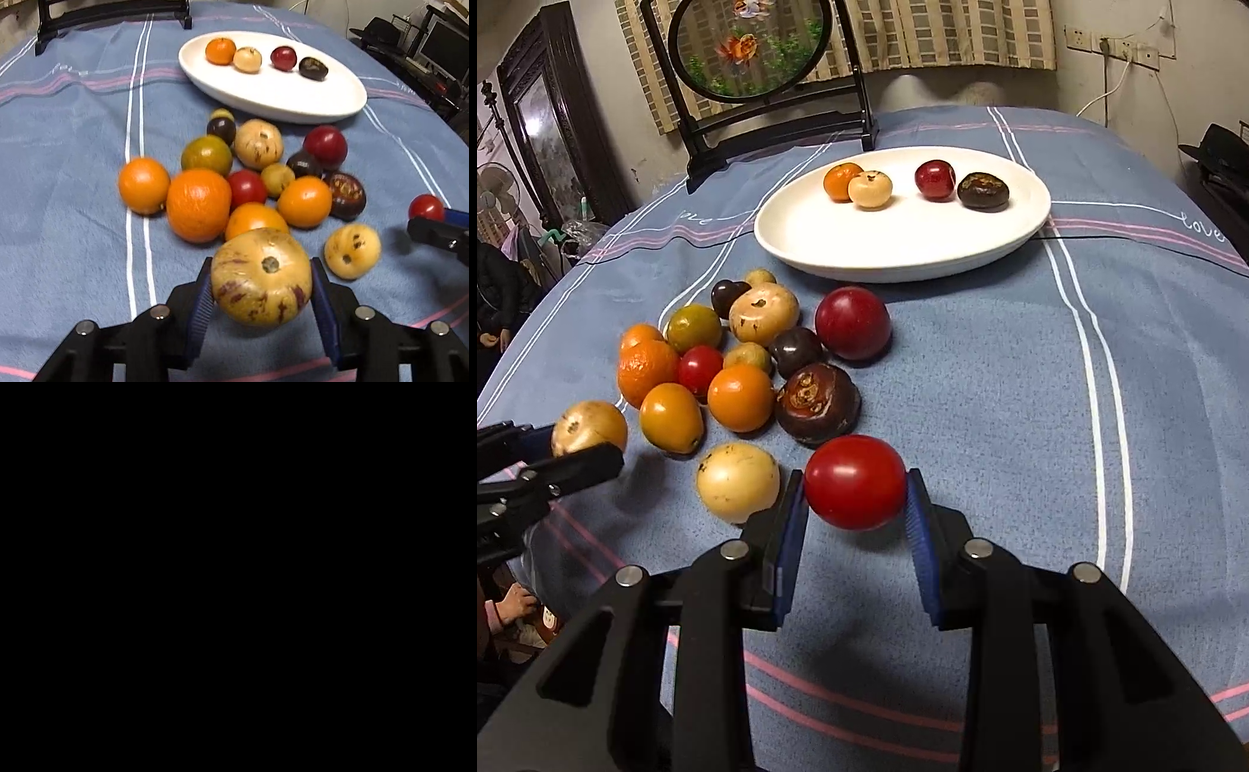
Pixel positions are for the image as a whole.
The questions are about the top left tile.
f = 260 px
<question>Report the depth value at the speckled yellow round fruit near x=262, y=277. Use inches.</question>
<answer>The camera is 3.8 in from the speckled yellow round fruit near x=262, y=277.</answer>
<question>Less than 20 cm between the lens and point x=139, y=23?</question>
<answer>No.</answer>
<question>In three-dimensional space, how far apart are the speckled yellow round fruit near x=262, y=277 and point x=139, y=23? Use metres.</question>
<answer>roughly 0.617 m</answer>
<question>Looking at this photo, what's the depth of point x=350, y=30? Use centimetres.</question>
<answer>Around 111.1 cm.</answer>
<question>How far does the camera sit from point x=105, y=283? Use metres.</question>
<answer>The camera is 0.142 m from point x=105, y=283.</answer>
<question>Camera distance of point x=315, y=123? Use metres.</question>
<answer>0.257 m, roughly.</answer>
